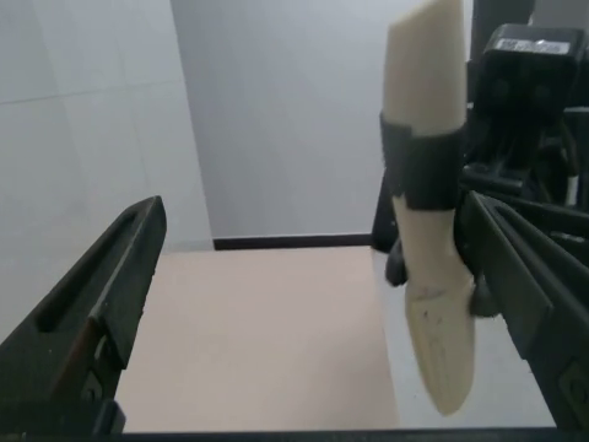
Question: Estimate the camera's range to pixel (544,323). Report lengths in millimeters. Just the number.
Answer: 88

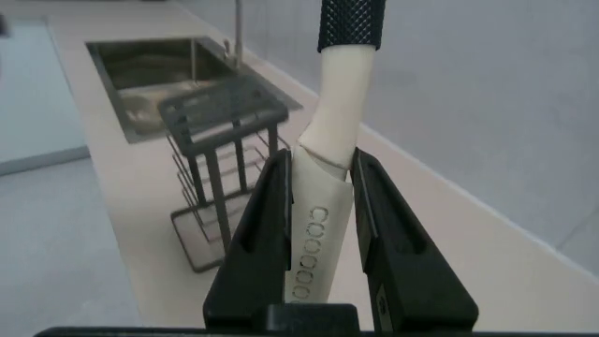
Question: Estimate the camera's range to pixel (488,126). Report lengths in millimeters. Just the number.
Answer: 576

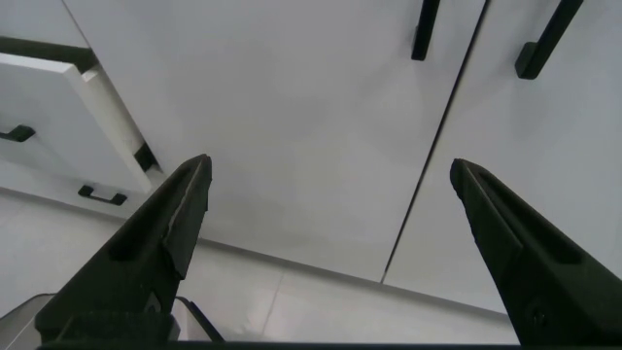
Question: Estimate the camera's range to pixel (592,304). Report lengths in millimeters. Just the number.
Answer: 65

